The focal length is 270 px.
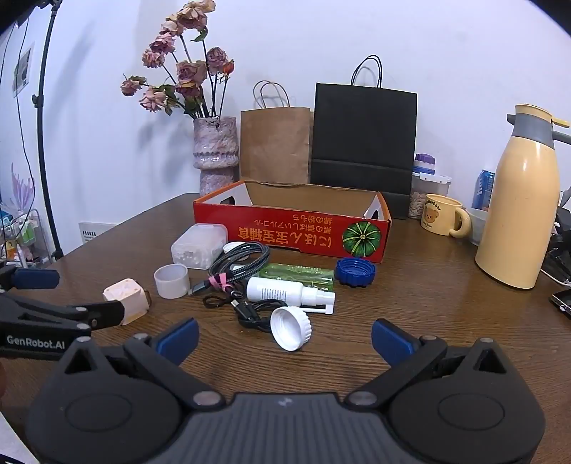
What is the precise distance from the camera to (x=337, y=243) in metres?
0.413

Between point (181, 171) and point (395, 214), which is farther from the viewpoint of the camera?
point (181, 171)

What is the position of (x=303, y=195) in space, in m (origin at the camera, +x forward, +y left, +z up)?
(0.626, -0.042, 0.150)

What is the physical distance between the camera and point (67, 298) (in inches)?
11.30

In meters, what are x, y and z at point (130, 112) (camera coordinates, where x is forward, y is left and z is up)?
(0.793, 0.615, 0.573)

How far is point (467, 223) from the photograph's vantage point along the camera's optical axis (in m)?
0.484

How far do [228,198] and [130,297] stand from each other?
355 mm

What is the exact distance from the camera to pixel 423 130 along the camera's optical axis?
629mm

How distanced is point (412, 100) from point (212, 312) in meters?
0.631

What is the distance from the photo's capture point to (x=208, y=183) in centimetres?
73.0

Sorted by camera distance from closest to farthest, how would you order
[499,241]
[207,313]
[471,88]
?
[207,313], [499,241], [471,88]

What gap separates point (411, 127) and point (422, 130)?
0.451 feet

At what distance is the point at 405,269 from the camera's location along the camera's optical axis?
398 mm

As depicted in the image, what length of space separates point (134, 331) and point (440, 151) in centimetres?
83.3

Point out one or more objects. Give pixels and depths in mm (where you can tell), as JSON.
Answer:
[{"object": "white spray bottle", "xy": [286, 291], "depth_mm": 292}, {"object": "coiled braided grey-and-black cable", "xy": [243, 264]}, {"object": "green translucent bottle", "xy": [298, 275], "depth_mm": 319}, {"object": "tangled thin black cable", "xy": [250, 314]}, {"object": "white ribbed screw cap", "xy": [291, 328], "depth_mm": 244}, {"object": "short translucent white open cylinder", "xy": [171, 281], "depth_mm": 300}]

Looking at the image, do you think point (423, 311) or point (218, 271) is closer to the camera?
point (423, 311)

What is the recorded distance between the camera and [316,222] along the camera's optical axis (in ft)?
1.330

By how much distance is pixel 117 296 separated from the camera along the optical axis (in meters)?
0.251
